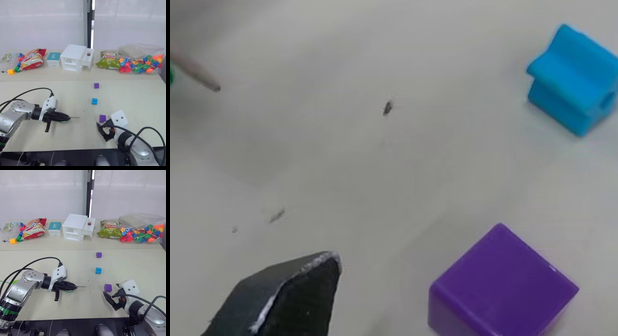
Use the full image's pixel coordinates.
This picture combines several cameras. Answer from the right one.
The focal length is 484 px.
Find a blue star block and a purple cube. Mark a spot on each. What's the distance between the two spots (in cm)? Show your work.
Blue star block: at (578, 77), depth ≈ 17.1 cm
Purple cube: at (501, 299), depth ≈ 11.4 cm
Gap in the image plane ≈ 7.8 cm
Depth gap = 17.1 − 11.4 = 5.7 cm
Distance = √(gap in the image plane² + depth gap²) = √(7.8² + 5.7²) = 9.7 cm
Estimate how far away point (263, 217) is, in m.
0.151
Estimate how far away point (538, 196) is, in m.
0.164
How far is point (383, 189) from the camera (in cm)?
16.1
